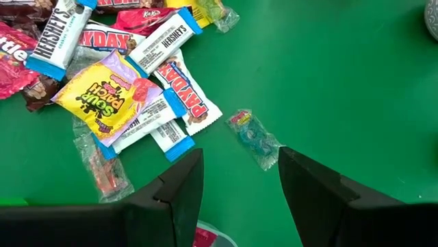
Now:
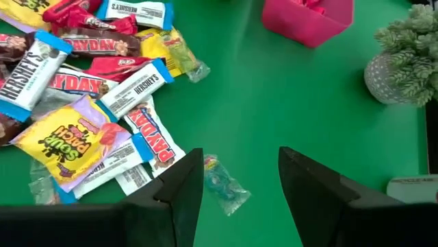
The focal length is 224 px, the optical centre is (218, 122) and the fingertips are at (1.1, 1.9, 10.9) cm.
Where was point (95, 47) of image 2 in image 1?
[119, 0]
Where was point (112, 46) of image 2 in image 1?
out of view
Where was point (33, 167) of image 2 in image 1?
[75, 123]
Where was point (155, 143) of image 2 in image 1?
[187, 98]
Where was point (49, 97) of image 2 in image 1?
[80, 55]
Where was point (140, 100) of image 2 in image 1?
[169, 54]
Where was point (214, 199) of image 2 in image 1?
[249, 153]
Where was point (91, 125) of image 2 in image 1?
[123, 81]
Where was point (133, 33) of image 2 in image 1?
out of view
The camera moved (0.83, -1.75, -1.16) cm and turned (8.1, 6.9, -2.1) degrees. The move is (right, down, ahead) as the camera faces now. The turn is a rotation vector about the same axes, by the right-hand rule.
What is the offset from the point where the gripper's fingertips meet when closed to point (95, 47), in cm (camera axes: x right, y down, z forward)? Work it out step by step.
In image 1: (119, 0)
Lens distortion: small, but the shift is too small to rely on once the turn is undone
Estimated depth ≈ 25.6 cm
Right of the camera = (x − centre x) × depth / focal length = (95 − 218) × 25.6 / 224 = -14.1 cm
Down from the camera = (y − centre y) × depth / focal length = (47 − 122) × 25.6 / 224 = -8.6 cm
Offset = (right, down, depth) − fingertips = (-14.1, -8.6, 25.6) − (1.1, 1.9, 10.9) = (-15.2, -10.5, 14.7) cm
Between the fingers? no
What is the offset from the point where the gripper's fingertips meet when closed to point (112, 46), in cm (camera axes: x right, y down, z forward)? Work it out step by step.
In image 1: out of view, so can't triangulate
Estimated depth ≈ 26.2 cm
Right of the camera = (x − centre x) × depth / focal length = (112 − 218) × 26.2 / 224 = -12.4 cm
Down from the camera = (y − centre y) × depth / focal length = (46 − 122) × 26.2 / 224 = -8.9 cm
Offset = (right, down, depth) − fingertips = (-12.4, -8.9, 26.2) − (1.1, 1.9, 10.9) = (-13.5, -10.8, 15.3) cm
Between the fingers? no
